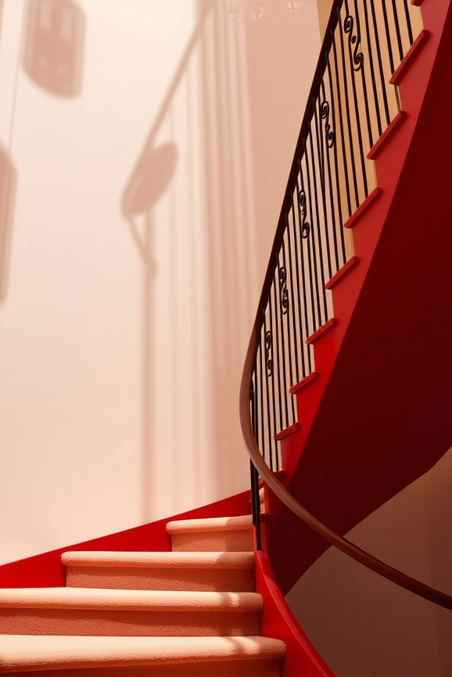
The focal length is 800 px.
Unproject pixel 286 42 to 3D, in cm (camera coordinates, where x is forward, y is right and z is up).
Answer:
(594, 47, 228)

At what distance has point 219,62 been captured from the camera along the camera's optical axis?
18.6 feet

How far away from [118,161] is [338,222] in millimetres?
1797

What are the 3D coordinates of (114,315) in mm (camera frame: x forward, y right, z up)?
(4943, -692, 144)

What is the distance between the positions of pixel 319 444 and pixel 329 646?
6.89 ft

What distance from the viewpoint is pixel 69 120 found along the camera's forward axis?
5.04m

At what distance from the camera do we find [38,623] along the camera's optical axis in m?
3.46

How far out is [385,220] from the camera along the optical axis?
3.23m

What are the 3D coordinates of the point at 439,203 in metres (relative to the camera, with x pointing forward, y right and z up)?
(3.22, 0.87, 0.55)

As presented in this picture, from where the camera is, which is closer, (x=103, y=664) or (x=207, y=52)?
(x=103, y=664)

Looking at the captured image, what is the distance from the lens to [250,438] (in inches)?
161

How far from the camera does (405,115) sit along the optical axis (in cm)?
305

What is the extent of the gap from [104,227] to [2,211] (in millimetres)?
661

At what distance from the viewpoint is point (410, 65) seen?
3.01 meters

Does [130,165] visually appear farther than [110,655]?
Yes

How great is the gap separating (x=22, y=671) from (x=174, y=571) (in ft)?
3.63

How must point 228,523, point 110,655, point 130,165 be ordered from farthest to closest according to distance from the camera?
point 130,165
point 228,523
point 110,655

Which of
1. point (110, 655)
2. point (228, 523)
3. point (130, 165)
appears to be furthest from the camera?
point (130, 165)

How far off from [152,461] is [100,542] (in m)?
0.57

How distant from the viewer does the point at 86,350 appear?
15.7 feet

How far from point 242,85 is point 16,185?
76.4 inches

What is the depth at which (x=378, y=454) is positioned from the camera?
14.2 ft

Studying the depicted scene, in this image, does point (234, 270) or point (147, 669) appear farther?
point (234, 270)
